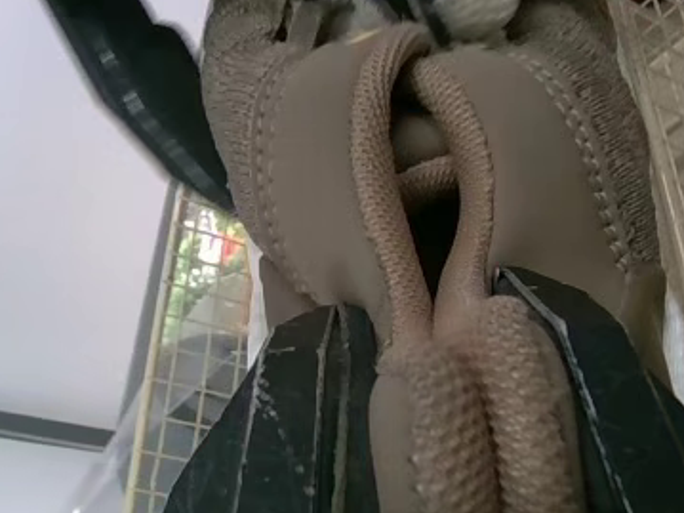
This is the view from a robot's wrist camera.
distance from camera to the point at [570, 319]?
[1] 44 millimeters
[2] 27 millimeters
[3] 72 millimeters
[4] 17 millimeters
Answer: 3
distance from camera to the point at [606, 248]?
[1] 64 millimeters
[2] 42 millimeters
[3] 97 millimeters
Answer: 3
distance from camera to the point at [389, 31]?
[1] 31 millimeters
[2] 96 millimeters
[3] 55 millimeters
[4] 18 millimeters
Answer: 2
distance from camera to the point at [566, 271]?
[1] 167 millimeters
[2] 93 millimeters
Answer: 2
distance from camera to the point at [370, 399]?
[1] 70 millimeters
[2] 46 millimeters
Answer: 1
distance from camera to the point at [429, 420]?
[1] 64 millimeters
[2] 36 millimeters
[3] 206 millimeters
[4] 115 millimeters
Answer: 1
